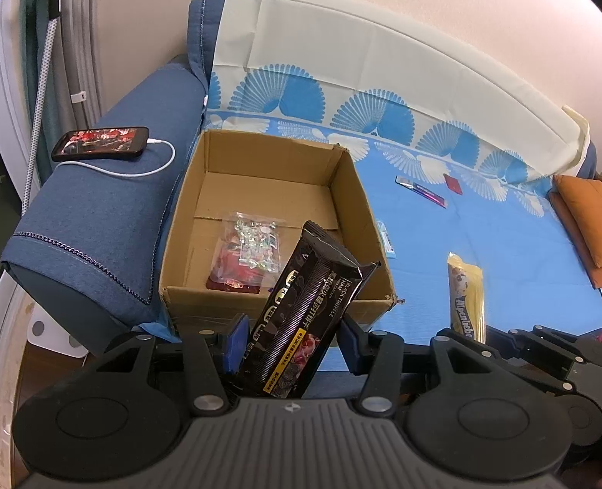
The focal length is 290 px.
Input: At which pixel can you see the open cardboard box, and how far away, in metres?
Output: (x=363, y=208), 0.452 meters
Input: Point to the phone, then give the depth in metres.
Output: (x=100, y=143), 0.334 meters
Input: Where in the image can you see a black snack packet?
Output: (x=306, y=300)
